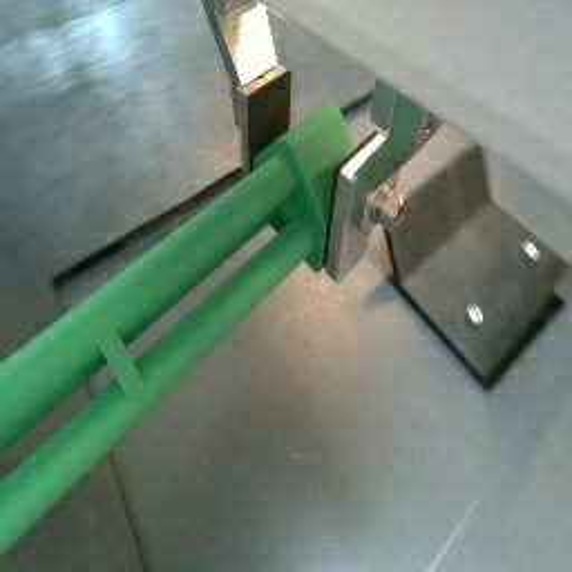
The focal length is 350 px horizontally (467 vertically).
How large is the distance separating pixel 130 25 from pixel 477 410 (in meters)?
0.32

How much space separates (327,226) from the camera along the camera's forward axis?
0.12 metres

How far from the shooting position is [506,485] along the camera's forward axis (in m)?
0.20

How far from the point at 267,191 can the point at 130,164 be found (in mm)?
192

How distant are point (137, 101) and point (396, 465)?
26.5 cm

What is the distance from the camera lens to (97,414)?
0.09 meters

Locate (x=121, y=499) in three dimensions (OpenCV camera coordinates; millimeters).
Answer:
(-83, 83, 182)

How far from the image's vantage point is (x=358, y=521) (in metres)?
0.19

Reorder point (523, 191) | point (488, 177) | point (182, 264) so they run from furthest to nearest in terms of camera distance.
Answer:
1. point (523, 191)
2. point (488, 177)
3. point (182, 264)

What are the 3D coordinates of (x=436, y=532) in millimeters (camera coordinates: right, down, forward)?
(84, 99, 186)

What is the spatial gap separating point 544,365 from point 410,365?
9.3 centimetres

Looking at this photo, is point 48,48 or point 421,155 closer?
point 48,48

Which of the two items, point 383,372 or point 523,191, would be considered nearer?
point 383,372

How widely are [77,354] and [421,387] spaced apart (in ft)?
0.66

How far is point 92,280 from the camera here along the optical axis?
257mm

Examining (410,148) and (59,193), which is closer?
(410,148)

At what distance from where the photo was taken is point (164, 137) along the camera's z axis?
27.7cm

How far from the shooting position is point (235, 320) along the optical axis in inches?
4.42

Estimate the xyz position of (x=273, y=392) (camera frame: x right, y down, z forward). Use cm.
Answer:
(-0.3, 4.9, 22.1)

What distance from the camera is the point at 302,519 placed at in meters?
0.19

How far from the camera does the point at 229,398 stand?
8.58 inches

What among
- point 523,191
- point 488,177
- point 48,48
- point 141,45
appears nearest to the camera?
point 48,48
